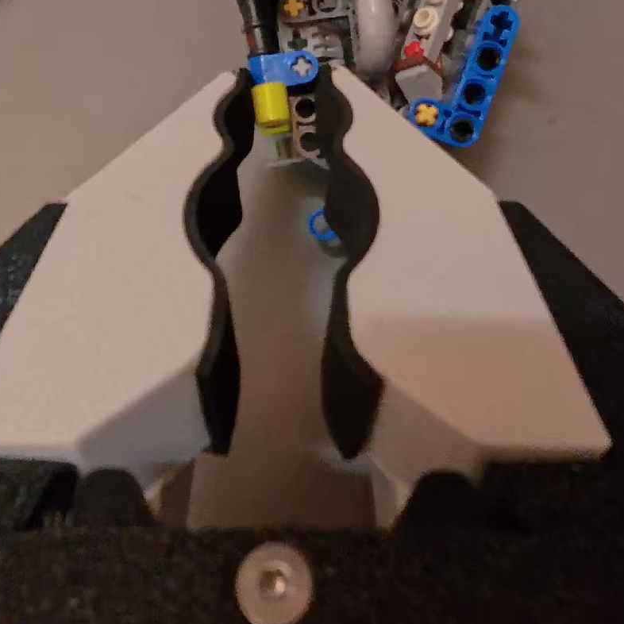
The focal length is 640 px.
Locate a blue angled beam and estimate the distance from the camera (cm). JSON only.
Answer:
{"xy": [479, 73], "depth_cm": 13.1}

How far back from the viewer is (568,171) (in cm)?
18.8

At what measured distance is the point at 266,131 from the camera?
0.131 m

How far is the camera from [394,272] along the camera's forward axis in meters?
0.086

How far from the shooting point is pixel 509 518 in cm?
6.8

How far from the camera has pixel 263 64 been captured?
12.7cm

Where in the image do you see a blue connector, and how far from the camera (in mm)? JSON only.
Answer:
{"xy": [285, 65], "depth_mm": 127}

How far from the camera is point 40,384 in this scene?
7.2 cm

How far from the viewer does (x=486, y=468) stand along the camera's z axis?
7.0 centimetres
